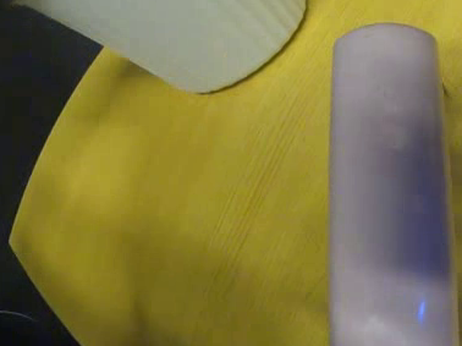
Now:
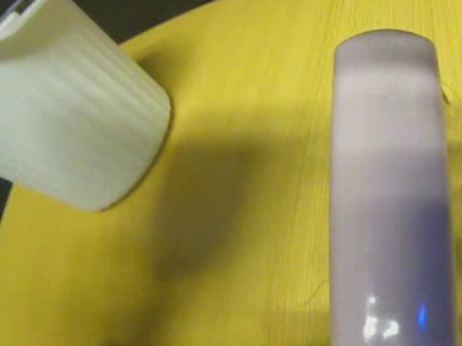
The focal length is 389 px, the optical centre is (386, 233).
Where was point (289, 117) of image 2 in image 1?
[444, 57]
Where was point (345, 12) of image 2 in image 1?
out of view
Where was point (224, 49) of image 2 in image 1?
out of view
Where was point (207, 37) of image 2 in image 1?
out of view
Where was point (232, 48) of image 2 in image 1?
out of view
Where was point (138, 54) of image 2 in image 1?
out of view
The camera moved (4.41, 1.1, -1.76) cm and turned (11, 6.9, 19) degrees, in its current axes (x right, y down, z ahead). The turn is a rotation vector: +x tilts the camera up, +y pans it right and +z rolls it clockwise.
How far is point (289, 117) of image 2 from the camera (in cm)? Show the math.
Same point in image 1: (444, 57)
Lens distortion: too large to triangulate
Depth ≈ 27.1 cm
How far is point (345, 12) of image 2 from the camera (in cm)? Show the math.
Same point in image 1: out of view, so can't triangulate
Depth ≈ 30.2 cm
